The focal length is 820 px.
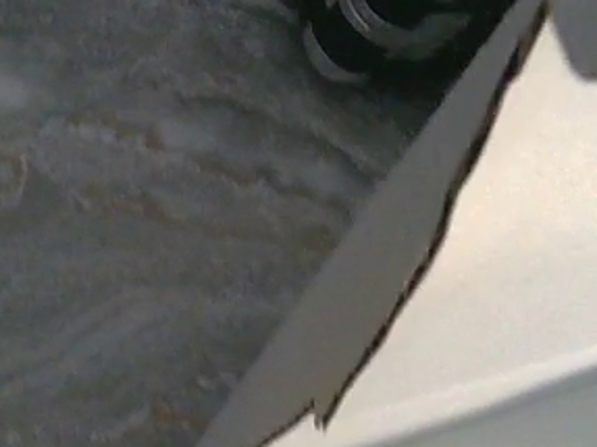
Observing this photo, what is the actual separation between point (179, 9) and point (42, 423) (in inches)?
4.56

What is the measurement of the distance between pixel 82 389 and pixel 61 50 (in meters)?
0.086

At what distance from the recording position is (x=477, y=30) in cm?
20.7

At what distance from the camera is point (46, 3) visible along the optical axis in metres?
0.205

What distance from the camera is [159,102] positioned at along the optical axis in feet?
0.689

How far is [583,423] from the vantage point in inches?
9.25

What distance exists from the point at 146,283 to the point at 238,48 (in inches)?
2.88

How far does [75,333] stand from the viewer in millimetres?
182

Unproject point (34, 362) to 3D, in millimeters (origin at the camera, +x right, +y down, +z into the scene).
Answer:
(-59, 31, 176)

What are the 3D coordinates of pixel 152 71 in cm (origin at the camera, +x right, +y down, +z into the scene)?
(-3.8, -4.0, 21.2)

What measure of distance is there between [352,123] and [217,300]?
0.068m

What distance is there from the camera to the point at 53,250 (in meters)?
0.185

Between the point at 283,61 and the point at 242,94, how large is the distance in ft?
0.059

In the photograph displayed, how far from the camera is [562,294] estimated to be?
6.44 inches

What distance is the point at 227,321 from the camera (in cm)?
19.9

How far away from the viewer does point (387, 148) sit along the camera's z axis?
23.7 centimetres

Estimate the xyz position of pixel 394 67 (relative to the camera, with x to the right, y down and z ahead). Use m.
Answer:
(0.025, -0.041, 0.220)

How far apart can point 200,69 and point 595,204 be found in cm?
12.0
